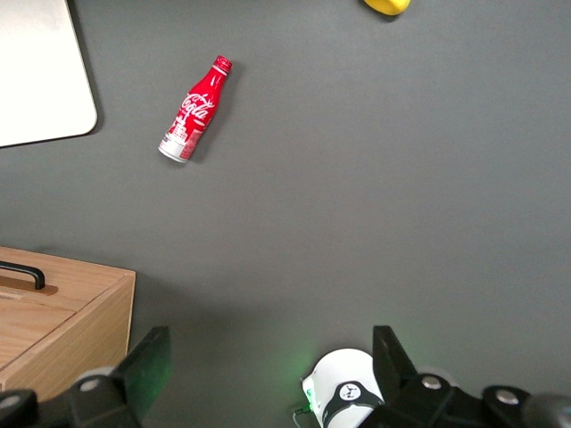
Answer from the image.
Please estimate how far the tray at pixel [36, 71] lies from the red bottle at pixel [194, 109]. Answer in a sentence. Taking depth into account, the tray at pixel [36, 71] and the red bottle at pixel [194, 109] are 29.9 cm apart.
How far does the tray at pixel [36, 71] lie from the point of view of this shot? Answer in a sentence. Measured from the camera, the tray at pixel [36, 71] is 59.2 cm away.
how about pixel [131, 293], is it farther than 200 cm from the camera No.
